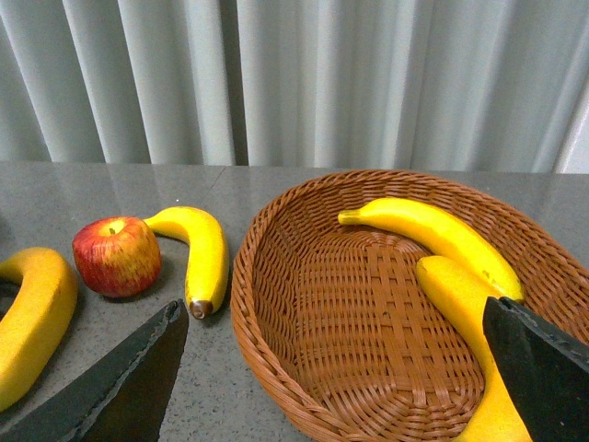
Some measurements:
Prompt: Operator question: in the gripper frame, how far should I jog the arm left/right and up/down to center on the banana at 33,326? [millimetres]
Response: 198 mm left, then 125 mm down.

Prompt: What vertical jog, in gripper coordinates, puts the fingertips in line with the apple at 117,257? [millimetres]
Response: 110 mm down.

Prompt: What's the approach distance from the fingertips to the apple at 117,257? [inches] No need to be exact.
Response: ~7 in.

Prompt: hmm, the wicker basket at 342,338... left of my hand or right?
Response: Right.

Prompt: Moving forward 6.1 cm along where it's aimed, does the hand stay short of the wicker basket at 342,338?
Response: Yes.

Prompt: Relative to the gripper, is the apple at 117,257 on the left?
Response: Yes.

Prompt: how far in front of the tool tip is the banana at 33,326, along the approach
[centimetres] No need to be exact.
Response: ~11 cm.

